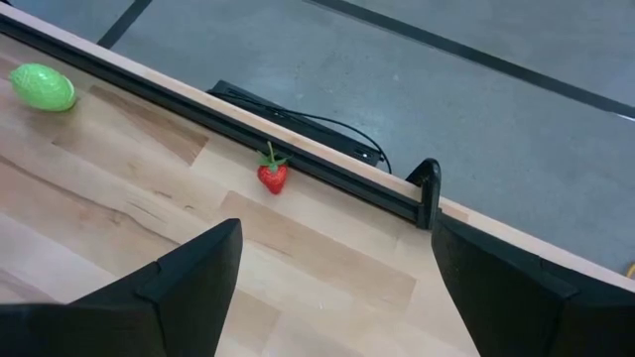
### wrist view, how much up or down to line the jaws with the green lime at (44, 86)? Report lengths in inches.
up by 1 inch

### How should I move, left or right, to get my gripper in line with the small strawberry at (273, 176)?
left

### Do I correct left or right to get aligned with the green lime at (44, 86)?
left

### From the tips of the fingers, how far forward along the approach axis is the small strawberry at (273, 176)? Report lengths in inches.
9 inches

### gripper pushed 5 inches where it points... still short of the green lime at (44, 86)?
yes

